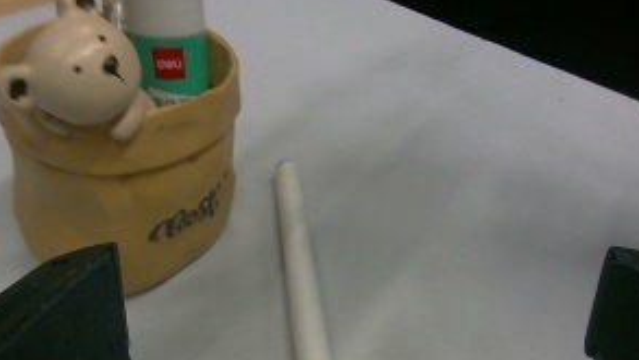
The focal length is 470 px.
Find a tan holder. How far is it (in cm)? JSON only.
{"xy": [136, 195], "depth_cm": 14.8}
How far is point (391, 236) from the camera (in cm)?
22.8
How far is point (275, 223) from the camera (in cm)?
22.2
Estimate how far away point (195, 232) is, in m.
0.180
